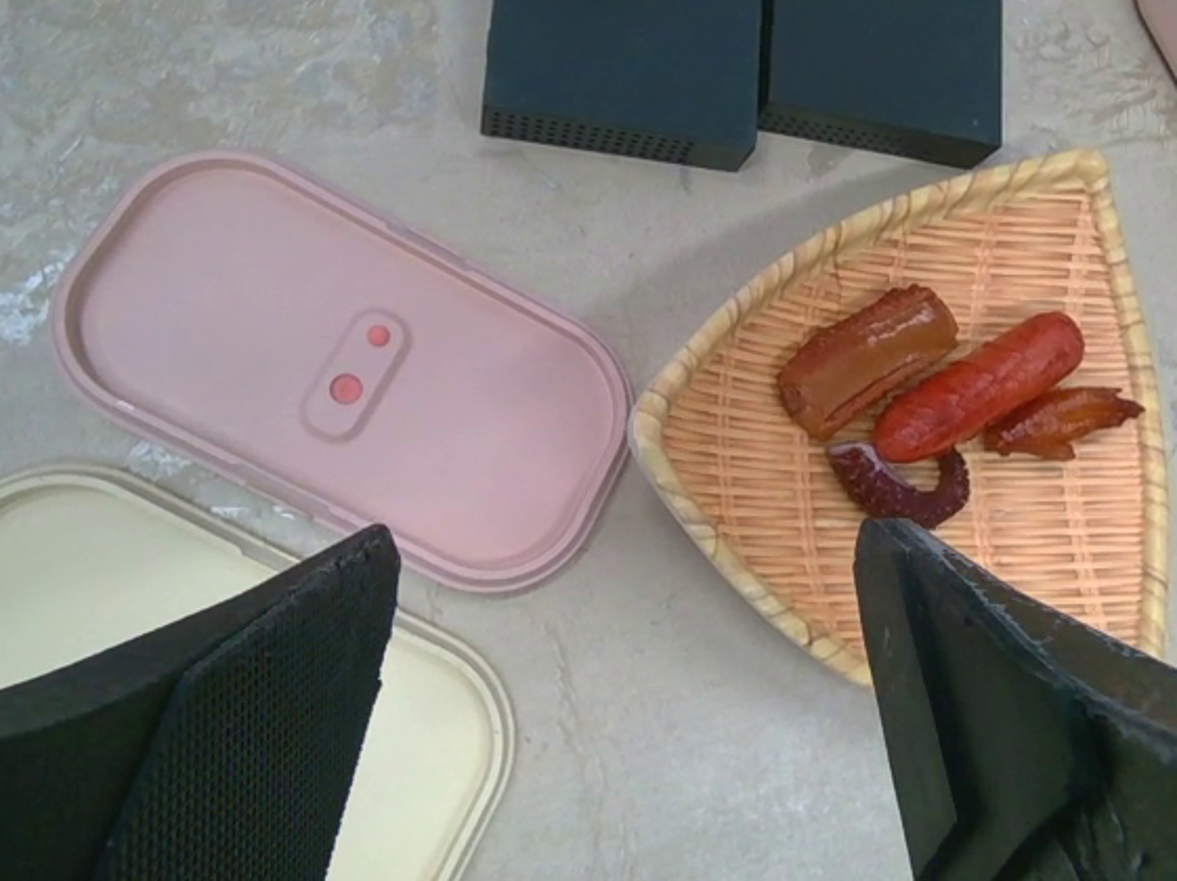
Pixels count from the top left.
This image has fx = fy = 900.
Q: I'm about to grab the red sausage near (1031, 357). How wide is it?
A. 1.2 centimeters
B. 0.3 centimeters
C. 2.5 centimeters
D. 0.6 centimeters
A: C.
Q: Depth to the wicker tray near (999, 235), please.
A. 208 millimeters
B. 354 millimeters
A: B.
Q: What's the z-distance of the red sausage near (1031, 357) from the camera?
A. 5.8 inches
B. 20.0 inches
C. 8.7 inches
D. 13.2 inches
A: D.
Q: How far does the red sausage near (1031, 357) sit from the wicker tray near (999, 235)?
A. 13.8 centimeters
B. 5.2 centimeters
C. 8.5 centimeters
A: B.
